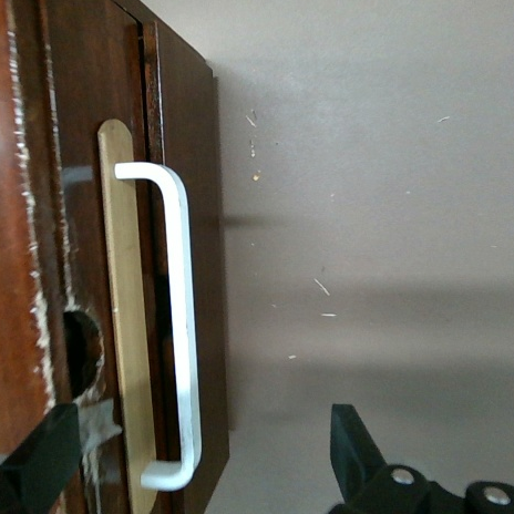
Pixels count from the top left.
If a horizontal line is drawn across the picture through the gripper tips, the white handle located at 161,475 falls below it.
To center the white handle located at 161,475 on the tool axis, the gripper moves 1 inch to the left and 2 inches down.
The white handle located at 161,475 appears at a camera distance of 8 inches.
